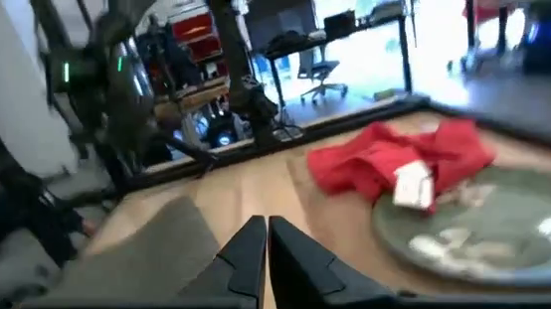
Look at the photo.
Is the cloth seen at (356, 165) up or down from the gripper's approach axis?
Down.
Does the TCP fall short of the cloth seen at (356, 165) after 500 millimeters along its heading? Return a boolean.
False
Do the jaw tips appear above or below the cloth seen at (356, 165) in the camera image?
Below.
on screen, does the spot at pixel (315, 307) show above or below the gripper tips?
Below.
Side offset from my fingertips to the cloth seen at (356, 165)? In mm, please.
Right 150 millimeters.
